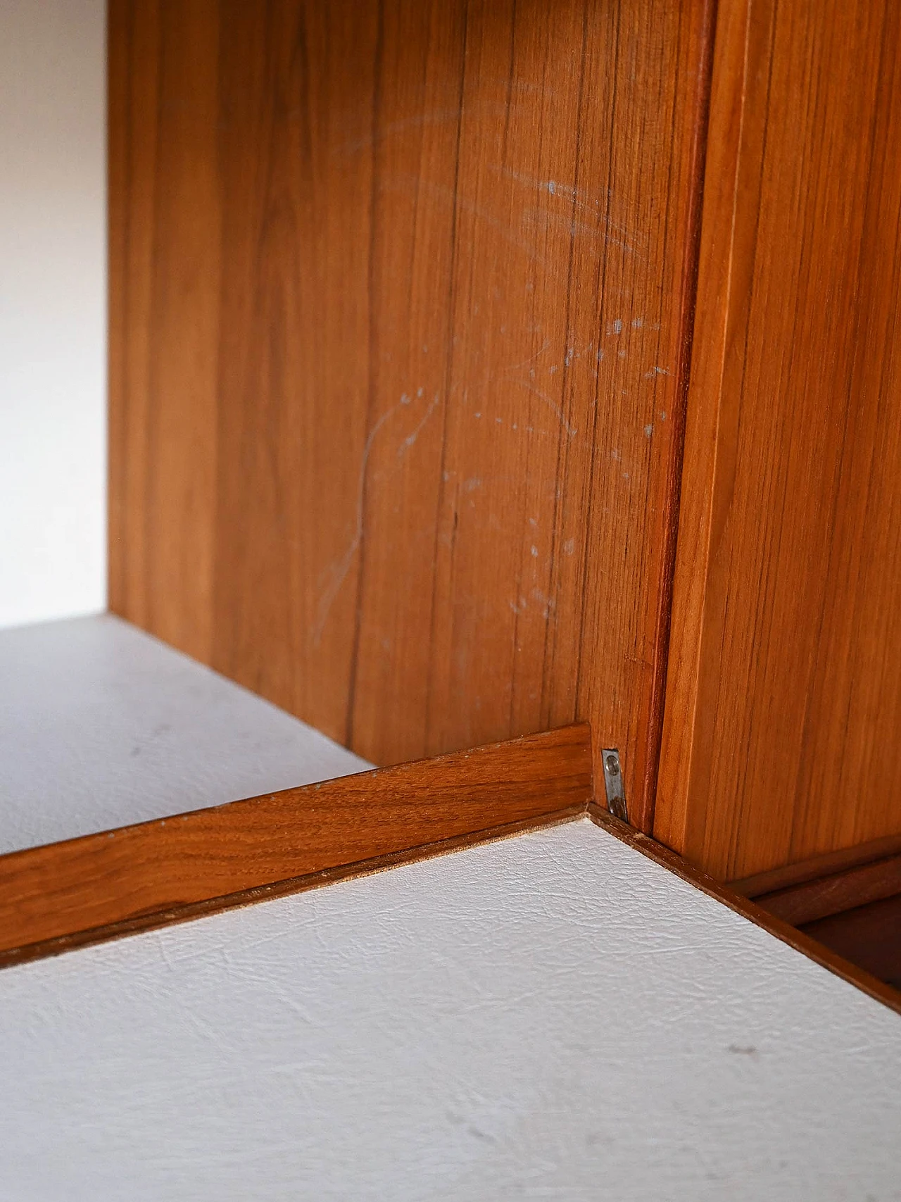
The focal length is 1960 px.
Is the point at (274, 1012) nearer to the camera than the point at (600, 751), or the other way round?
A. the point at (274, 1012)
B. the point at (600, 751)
A
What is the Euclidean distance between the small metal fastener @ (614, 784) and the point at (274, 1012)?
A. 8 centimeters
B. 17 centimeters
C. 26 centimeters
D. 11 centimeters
B
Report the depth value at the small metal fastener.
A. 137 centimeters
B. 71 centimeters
B
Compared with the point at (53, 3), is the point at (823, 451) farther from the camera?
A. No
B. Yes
A
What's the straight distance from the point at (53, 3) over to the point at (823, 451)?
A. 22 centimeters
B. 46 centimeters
B
